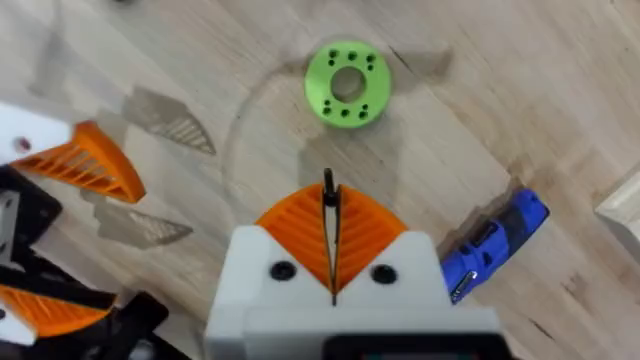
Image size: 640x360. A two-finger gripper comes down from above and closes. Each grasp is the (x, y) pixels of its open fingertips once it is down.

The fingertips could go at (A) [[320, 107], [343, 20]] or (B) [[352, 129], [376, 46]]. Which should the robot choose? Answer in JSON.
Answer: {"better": "B", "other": "finger_hits_object"}

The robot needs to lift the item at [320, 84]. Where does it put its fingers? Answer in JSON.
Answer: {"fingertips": [[300, 75], [385, 57]]}

